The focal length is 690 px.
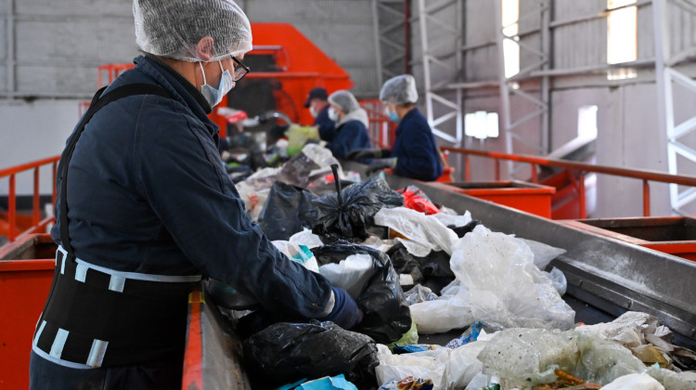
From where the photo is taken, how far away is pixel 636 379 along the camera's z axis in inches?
54.1

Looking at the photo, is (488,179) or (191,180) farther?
(488,179)

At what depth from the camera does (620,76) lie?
826 centimetres

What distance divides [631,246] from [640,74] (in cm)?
599

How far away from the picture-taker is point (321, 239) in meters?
2.92

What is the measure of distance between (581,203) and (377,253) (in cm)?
387

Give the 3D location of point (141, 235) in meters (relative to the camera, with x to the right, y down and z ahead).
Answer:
(-0.48, 0.09, 1.61)

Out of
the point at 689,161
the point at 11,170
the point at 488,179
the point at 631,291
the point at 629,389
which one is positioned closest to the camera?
the point at 629,389

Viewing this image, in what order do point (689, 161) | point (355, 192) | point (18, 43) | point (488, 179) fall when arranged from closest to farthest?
point (355, 192)
point (689, 161)
point (488, 179)
point (18, 43)

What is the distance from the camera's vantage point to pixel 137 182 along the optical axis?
155 cm

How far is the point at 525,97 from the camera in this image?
10617 millimetres

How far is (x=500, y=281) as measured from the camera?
7.96ft

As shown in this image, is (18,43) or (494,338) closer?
(494,338)

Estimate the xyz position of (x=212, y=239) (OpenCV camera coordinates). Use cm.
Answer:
(-30, 10, 154)

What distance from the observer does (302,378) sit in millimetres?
1688

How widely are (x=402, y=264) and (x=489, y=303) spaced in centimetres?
55

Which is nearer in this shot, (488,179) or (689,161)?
(689,161)

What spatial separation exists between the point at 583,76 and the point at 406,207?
6688 millimetres

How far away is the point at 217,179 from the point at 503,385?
31.2 inches

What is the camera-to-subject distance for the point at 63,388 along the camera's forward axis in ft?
5.56

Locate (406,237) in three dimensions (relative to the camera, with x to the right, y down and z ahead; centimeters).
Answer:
(25, 18, 296)

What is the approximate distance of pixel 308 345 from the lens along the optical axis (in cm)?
166

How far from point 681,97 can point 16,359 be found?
661 cm
